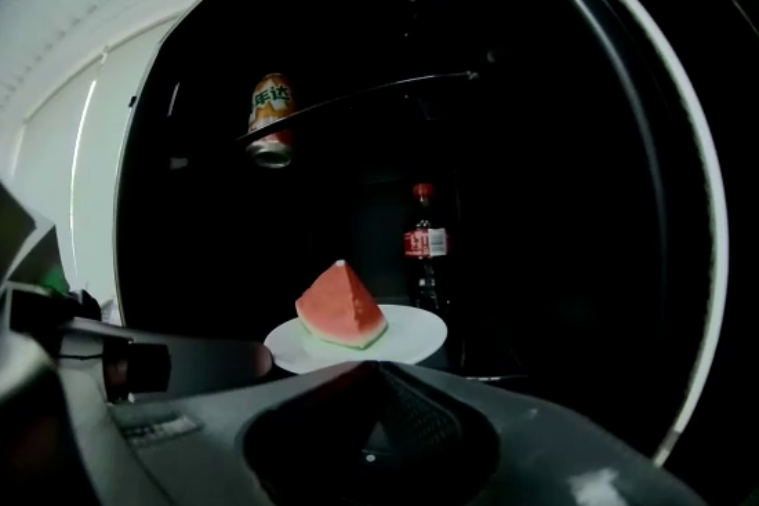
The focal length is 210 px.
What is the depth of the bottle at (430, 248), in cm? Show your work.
Real span ≈ 4.9 cm
Edges: (404, 249), (447, 248)
Span in pixels = sqrt((447 - 404)^2 + (249 - 248)^2) = 43 px
Distance from the camera = focal length * real span / span in pixels = 210 * 4.9 / 43 = 23.9 cm
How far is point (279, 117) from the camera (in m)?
0.20
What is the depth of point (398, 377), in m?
0.09
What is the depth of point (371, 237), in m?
0.36
